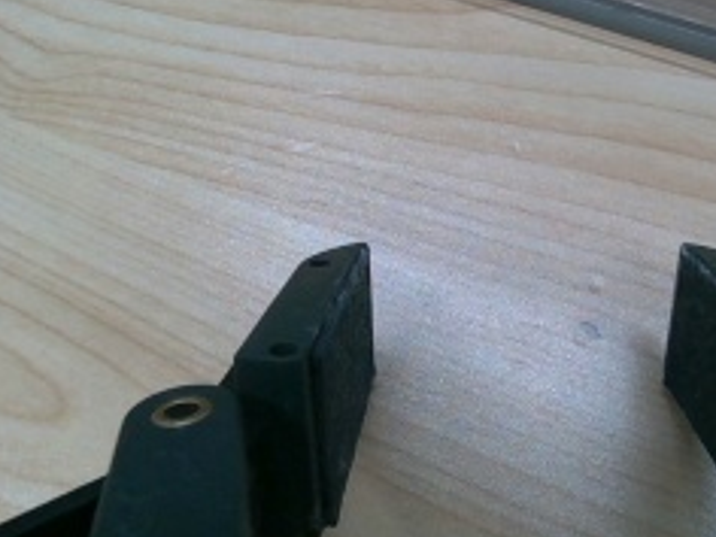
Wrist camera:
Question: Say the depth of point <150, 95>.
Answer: Roughly 14.9 centimeters from the viewpoint.

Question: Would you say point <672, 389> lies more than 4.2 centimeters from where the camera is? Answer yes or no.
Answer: yes

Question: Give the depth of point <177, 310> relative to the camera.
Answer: Close to 12.1 centimeters.

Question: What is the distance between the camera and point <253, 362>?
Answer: Maybe 7.0 centimeters.

